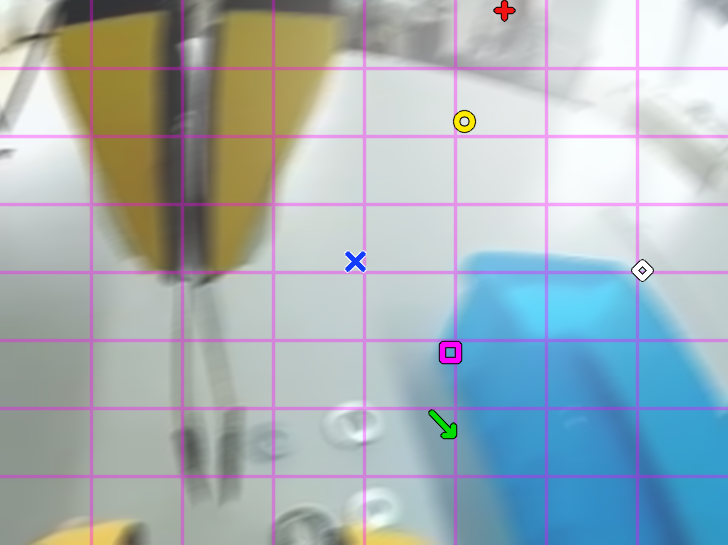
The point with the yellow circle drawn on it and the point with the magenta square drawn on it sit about 16.3 inches from each other.
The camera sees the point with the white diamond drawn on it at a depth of 14.9 inches.
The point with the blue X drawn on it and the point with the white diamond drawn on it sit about 11.4 inches from each other.
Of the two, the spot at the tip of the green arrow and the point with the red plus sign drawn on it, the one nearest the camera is the spot at the tip of the green arrow.
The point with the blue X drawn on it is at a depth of 10.4 inches.
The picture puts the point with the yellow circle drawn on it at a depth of 21.8 inches.
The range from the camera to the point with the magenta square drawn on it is 8.4 inches.
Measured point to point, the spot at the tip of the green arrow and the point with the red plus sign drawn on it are 86.8 inches apart.
